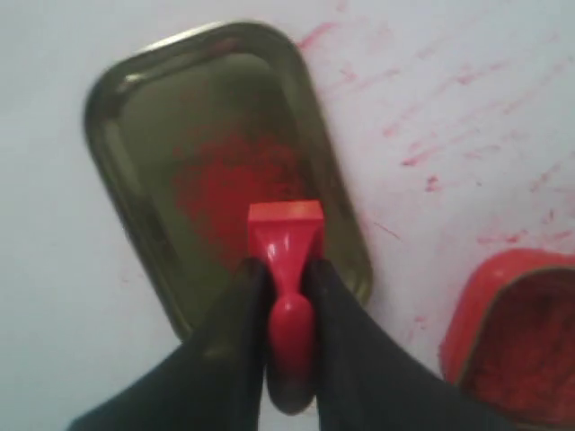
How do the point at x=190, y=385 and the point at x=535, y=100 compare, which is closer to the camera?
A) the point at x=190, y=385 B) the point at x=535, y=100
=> A
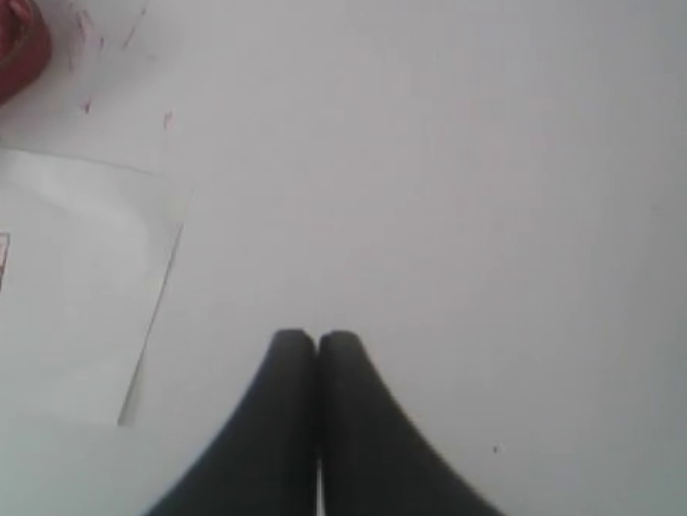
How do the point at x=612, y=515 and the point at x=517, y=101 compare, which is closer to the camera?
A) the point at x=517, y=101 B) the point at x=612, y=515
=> B
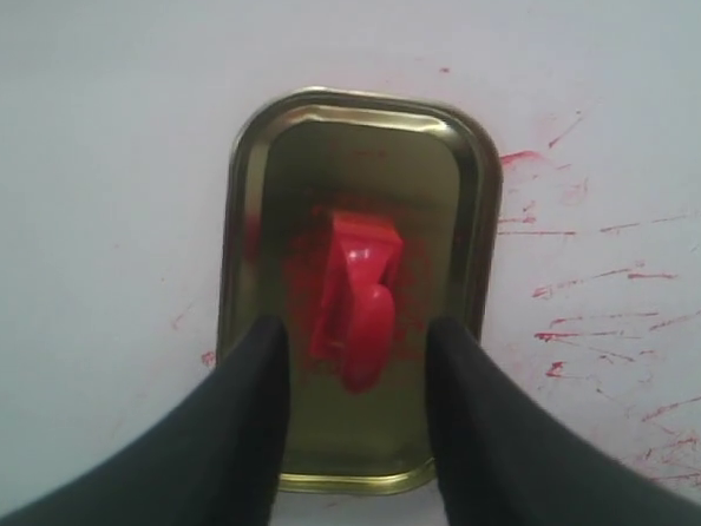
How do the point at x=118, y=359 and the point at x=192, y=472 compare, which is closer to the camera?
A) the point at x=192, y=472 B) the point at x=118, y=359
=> A
